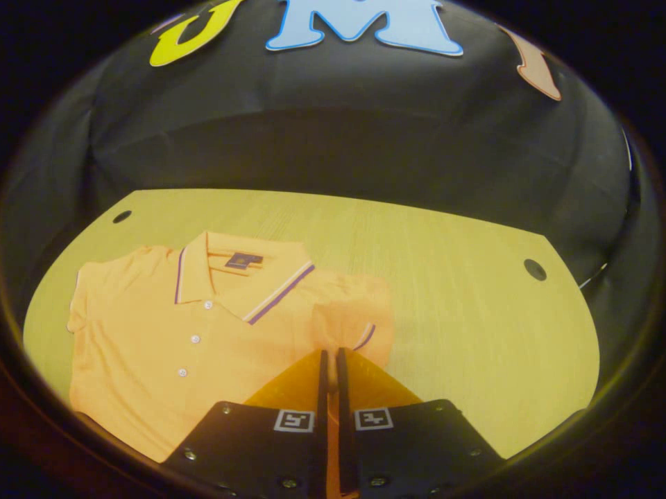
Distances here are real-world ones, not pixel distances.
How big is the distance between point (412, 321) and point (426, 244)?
0.140 m

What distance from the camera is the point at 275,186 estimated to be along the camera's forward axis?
0.407 meters

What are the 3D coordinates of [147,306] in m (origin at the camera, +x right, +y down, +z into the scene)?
(-0.204, 0.069, 0.171)

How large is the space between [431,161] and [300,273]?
301 mm

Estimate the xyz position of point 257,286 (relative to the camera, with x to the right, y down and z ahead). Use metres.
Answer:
(-0.075, 0.042, 0.210)

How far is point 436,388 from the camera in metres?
0.136

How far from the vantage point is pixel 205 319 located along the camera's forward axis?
17.5 cm

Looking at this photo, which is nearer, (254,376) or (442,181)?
(254,376)

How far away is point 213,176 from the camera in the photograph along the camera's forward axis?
404 mm

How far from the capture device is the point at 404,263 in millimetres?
259

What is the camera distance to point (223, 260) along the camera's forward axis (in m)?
0.233

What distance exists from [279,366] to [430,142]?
0.402 m

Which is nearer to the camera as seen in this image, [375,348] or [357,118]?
[375,348]

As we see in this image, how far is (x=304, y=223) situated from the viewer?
1.052ft

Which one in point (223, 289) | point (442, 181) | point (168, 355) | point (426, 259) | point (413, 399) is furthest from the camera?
point (442, 181)

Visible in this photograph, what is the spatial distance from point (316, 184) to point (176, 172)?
351 mm

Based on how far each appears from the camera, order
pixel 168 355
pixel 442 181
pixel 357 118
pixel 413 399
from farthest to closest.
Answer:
pixel 442 181, pixel 357 118, pixel 168 355, pixel 413 399

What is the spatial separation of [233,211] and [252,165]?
12.1 centimetres

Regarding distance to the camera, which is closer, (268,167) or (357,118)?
(357,118)

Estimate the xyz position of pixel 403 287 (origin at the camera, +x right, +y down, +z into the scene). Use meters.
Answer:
(0.076, 0.047, 0.228)

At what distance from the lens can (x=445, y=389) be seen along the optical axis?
13.4 cm

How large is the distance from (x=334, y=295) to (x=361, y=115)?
1.018ft

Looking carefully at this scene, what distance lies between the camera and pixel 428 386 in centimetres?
13.8
